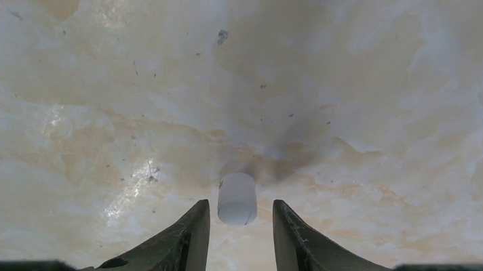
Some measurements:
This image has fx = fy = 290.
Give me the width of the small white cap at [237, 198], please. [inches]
About 0.7 in, judging by the image.
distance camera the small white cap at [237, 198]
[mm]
136 mm.
